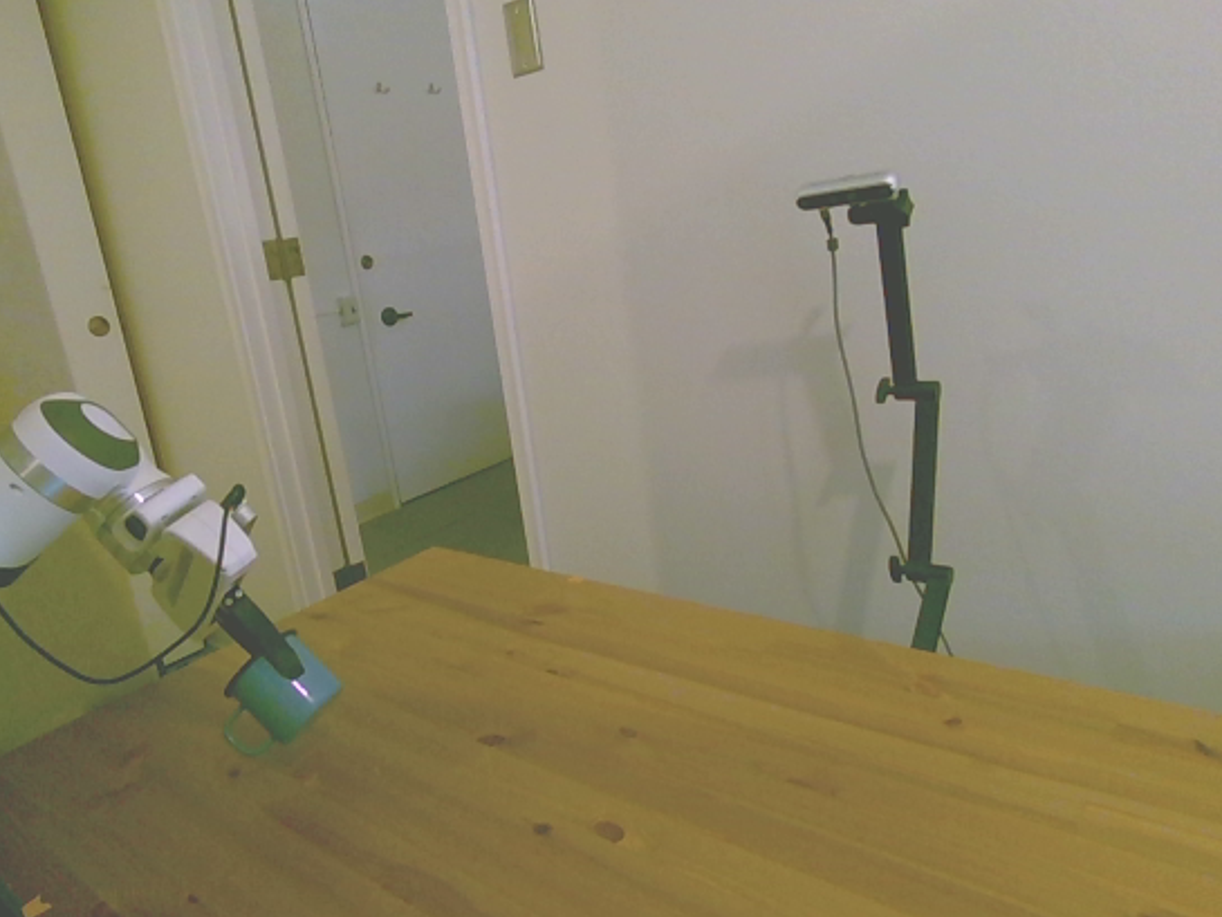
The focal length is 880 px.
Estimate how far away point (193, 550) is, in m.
0.785
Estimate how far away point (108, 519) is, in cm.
81.6
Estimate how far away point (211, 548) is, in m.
0.775
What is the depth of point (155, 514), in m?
0.779
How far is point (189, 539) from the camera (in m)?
0.772
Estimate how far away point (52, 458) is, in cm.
72.9
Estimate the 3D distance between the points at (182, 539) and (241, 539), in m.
0.048
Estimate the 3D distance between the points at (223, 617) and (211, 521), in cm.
11.9
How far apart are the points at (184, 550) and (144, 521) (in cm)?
4.6
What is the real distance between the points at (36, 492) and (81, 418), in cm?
7.0
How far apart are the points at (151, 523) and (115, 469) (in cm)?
5.5
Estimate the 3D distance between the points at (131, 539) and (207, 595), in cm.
8.5
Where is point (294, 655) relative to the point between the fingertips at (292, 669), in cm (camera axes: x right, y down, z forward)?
0.3, -1.4, -0.2
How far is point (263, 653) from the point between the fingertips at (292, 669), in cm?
3.2
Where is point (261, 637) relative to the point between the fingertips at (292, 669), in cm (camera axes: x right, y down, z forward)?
-2.5, -3.4, -1.5
